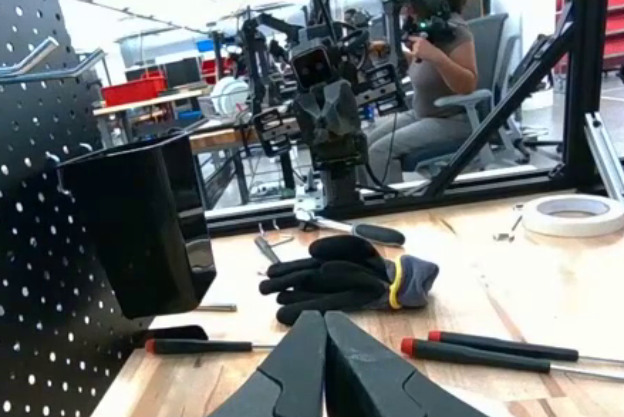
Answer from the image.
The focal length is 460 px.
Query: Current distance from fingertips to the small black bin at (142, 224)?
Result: 11 inches
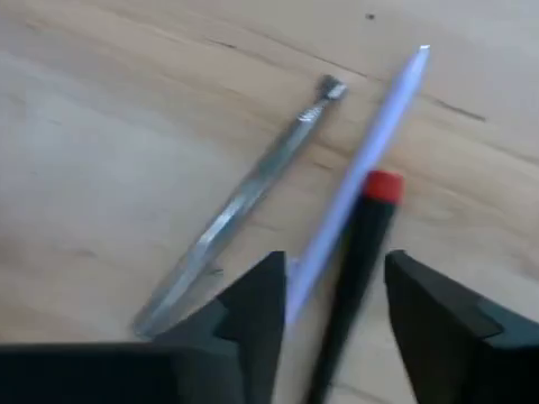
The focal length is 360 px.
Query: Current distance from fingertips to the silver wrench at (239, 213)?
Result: 2 inches
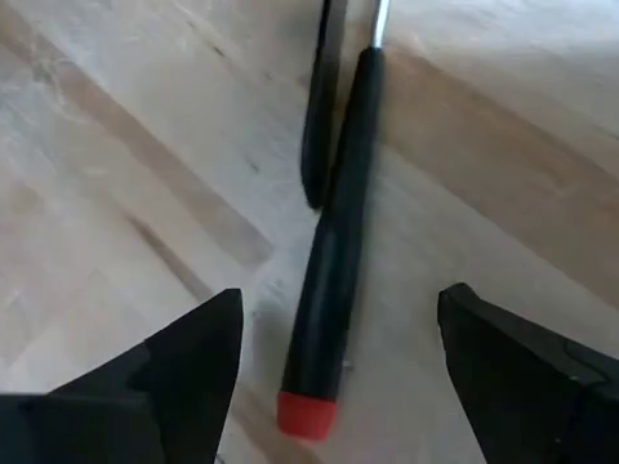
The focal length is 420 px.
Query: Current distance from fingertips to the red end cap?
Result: 1 inch
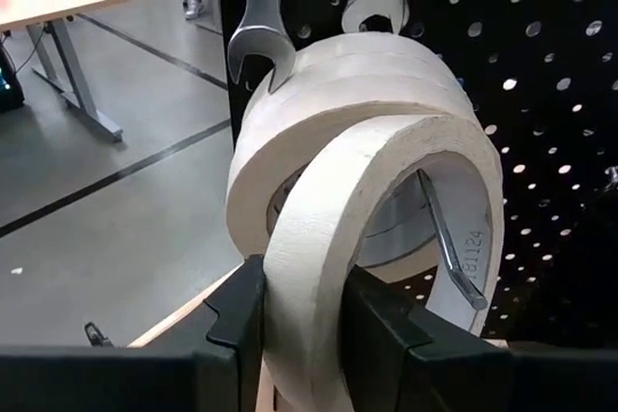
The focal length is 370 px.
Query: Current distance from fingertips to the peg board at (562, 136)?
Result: 7 inches
